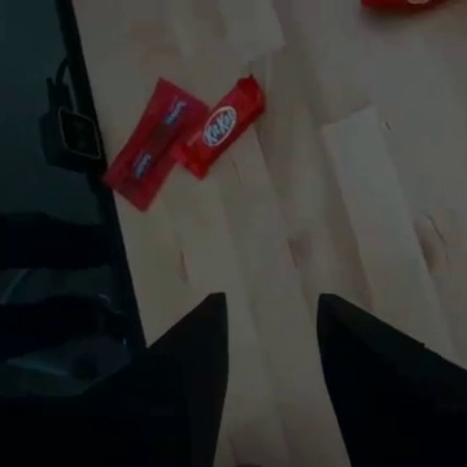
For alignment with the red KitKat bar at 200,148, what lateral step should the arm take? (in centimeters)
Estimate: 4.2 cm left.

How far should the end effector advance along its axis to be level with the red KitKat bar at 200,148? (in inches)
Around 10.5 in forward.

